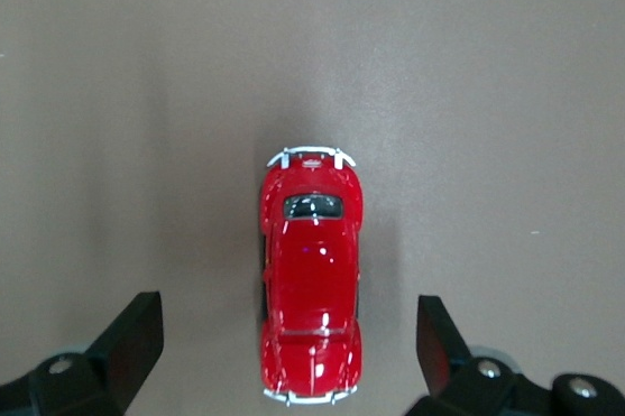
Operator: What is the distance that the fingertips are from the toy seen at (x=311, y=200) (cm)?
Robot: 4 centimetres
